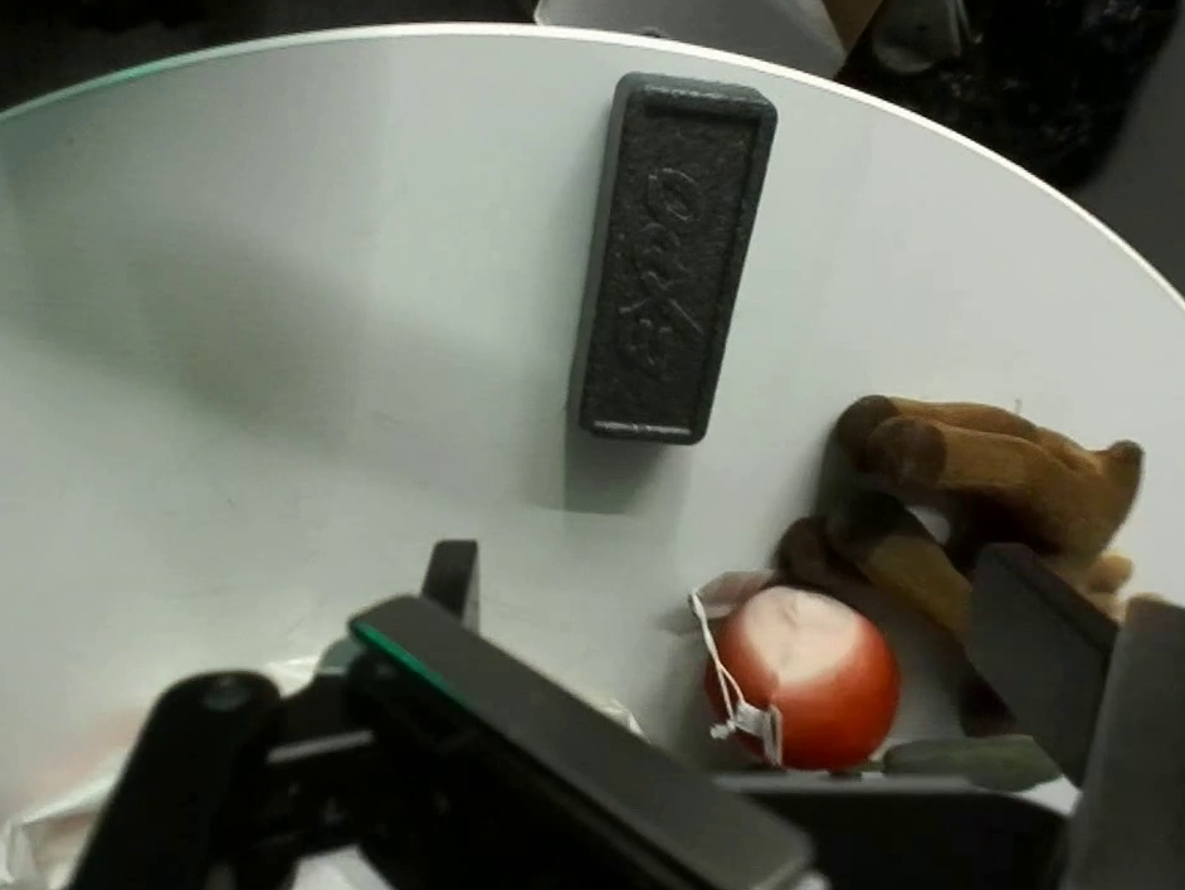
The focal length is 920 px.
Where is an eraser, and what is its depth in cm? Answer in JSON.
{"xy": [677, 259], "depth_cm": 32.9}
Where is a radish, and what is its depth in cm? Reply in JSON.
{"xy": [820, 699], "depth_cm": 37.4}
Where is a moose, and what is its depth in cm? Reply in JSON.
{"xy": [1023, 486], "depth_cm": 35.4}
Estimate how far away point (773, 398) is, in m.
0.391
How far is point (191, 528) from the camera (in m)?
0.397
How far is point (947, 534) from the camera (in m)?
0.395
